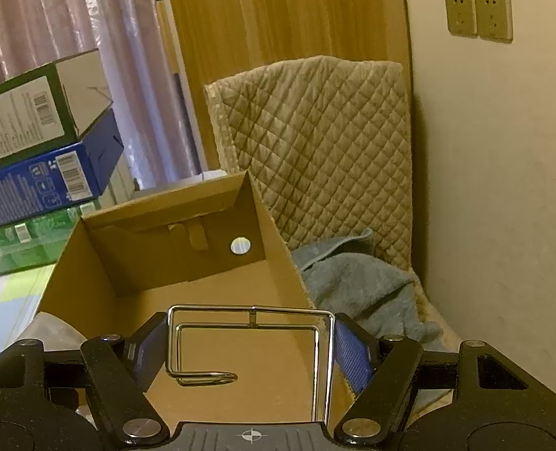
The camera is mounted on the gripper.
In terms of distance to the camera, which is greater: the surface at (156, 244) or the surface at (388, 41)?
The surface at (388, 41).
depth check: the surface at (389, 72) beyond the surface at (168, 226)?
Yes.
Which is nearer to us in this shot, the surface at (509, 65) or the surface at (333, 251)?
The surface at (509, 65).
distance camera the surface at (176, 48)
69 cm.
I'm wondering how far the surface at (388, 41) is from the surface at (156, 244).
66 cm.
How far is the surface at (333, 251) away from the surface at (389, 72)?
39 cm.
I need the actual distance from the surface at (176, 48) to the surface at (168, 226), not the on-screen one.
46 cm.
